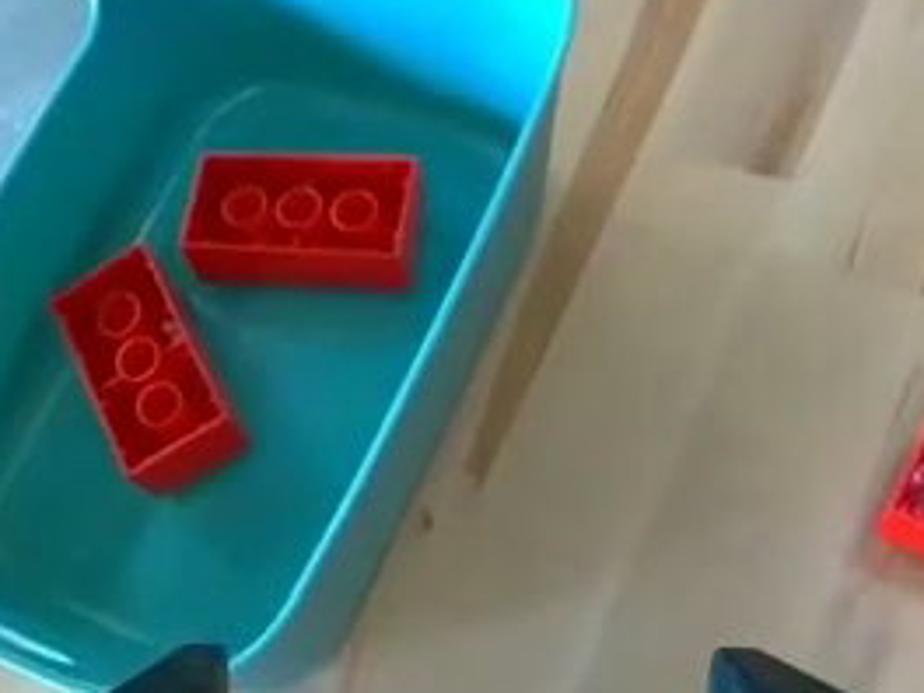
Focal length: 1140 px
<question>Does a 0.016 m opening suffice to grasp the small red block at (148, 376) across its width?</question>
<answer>No.</answer>
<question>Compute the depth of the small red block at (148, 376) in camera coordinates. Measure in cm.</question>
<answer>It's about 31 cm away.</answer>
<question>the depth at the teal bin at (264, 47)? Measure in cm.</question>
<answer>Close to 34 cm.</answer>
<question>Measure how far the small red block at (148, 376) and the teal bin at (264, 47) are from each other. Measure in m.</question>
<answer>Roughly 0.11 m in a straight line.</answer>
